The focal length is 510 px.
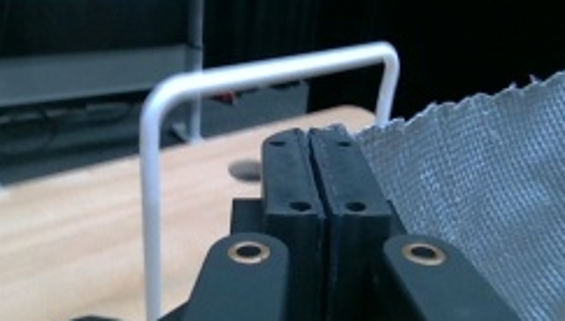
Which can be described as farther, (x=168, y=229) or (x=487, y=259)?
(x=168, y=229)

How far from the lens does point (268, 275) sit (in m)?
0.067

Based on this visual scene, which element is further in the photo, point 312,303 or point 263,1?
point 263,1

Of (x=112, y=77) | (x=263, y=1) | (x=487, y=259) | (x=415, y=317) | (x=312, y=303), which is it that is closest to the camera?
(x=415, y=317)

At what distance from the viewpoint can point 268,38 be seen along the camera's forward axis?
98.81 inches

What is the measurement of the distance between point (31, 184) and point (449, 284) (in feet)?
1.554

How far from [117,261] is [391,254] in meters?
0.350

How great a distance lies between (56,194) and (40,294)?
131 millimetres

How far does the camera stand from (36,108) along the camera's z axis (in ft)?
6.415

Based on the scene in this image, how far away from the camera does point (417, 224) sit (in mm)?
179

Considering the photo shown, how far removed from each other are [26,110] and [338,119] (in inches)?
65.31

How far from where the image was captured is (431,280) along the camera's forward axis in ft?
0.218

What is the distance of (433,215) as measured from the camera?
7.27 inches

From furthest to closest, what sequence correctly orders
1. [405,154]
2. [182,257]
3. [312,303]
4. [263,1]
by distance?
1. [263,1]
2. [182,257]
3. [405,154]
4. [312,303]

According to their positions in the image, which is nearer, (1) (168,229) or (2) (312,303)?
(2) (312,303)

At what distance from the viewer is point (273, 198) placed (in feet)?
0.275

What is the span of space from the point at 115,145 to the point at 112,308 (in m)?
1.616

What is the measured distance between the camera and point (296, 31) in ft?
8.558

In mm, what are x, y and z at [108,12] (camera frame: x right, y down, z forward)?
(-692, -585, 1946)

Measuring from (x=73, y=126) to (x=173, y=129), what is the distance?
39.4 centimetres

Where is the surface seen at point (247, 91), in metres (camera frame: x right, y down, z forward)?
(-0.181, -0.351, 2.567)

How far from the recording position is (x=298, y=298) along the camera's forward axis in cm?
8.2

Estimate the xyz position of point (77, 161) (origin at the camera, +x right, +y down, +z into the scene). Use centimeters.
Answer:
(-71.7, 0.4, 173.1)
